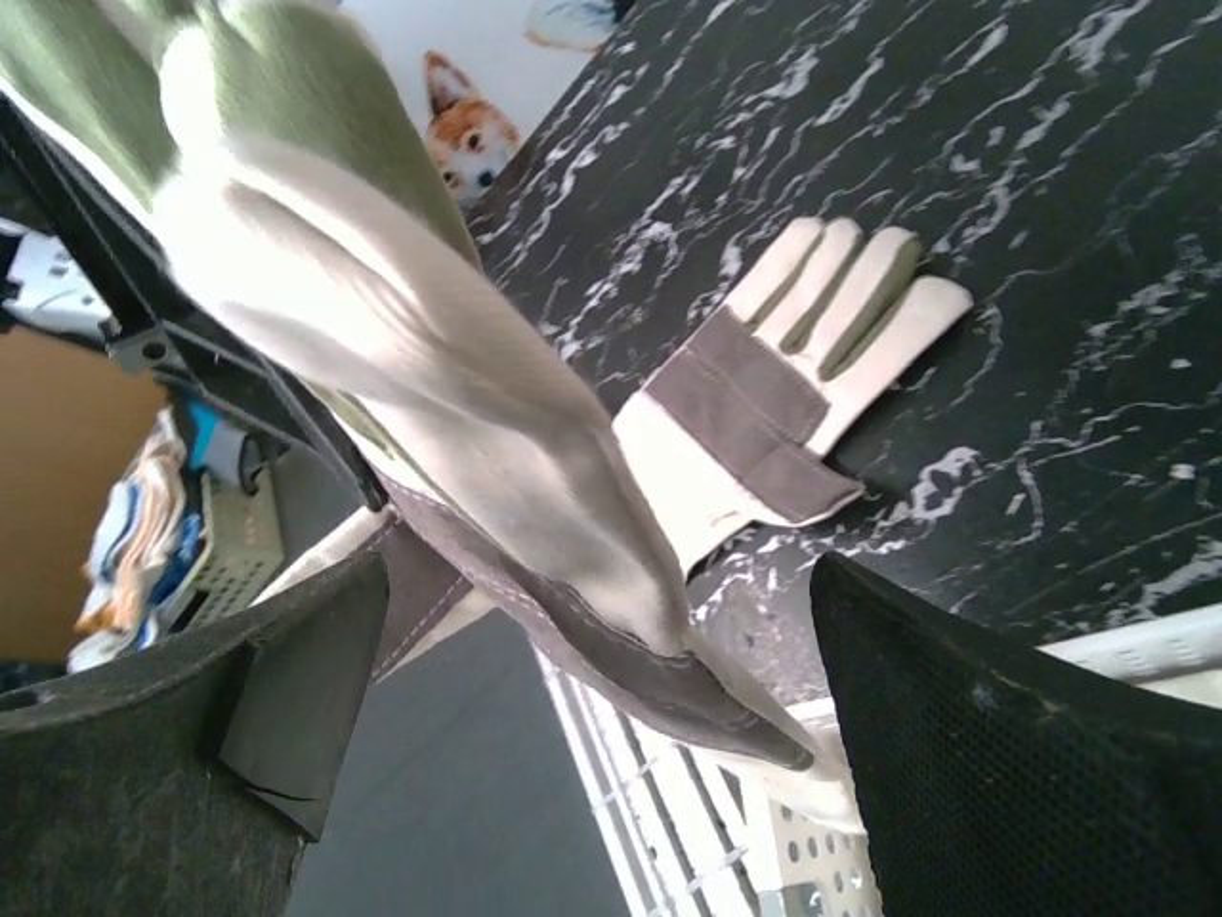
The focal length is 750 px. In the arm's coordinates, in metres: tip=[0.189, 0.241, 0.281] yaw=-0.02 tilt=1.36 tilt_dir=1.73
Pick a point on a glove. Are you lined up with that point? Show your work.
Glove: pixel (728, 434)
Spot straight below the gripper: (978, 702)
Error right in the picture ~ -0.111 m
Error up in the picture ~ 0.165 m
Picture right, in the arm's axes = (cos(yaw), sin(yaw)) = (cos(-0.02), sin(-0.02)) = (1.000, -0.020)
Picture up, in the arm's axes = (-sin(yaw), cos(yaw)) = (0.020, 1.000)
Move = error right * picture right + error up * picture up = -0.111 * (1.000, -0.020) + 0.165 * (0.020, 1.000) = (-0.108, 0.167) m
Target = tip + move = (0.189, 0.241) + (-0.108, 0.167) = (0.081, 0.408) m
Length of the move = sqrt((-0.108)**2 + 0.167**2) = 0.199 m
Lined up (within 0.02 m)? 0.199 >= 0.02, so no
